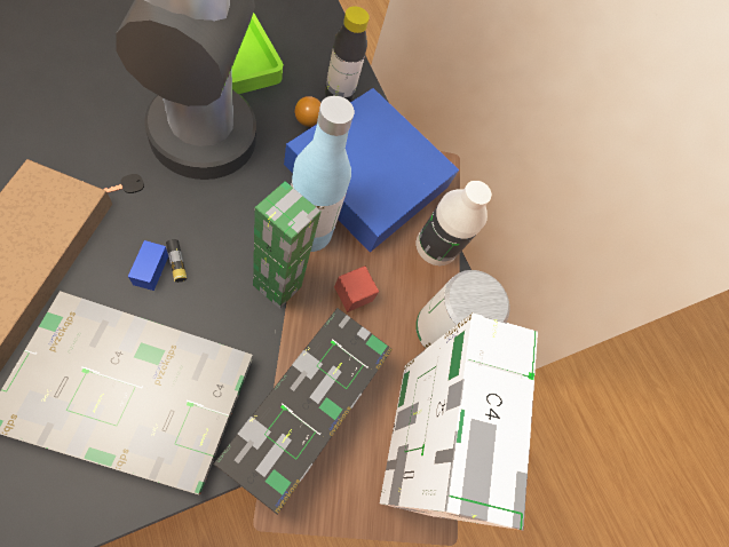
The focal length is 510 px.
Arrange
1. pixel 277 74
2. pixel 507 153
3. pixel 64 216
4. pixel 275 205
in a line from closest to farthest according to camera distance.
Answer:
pixel 275 205, pixel 64 216, pixel 277 74, pixel 507 153

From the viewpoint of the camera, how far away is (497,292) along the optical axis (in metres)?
0.546

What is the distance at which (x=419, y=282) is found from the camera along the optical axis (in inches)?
25.82

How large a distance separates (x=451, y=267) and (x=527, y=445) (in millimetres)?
317

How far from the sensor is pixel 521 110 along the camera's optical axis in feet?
3.098

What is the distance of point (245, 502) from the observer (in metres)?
1.074

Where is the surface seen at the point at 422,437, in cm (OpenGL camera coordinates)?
(5.3, -14.9, -46.1)

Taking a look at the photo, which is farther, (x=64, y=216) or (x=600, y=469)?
(x=600, y=469)

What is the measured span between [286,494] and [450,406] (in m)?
0.179

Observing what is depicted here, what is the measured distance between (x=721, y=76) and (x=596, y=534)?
104.3 centimetres

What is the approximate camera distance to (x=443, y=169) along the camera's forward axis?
2.210 ft

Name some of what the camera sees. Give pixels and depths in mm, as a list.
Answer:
- box (383,169): 654 mm
- bottle (348,54): 658 mm
- block (356,288): 595 mm

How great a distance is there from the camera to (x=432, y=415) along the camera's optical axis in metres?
0.453

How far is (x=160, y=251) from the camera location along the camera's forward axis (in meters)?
0.576

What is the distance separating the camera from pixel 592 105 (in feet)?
2.611

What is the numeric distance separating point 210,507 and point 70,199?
74.8 centimetres

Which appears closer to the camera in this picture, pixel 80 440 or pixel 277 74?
pixel 80 440

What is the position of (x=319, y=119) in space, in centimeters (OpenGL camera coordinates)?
(-3.9, 13.5, -44.7)
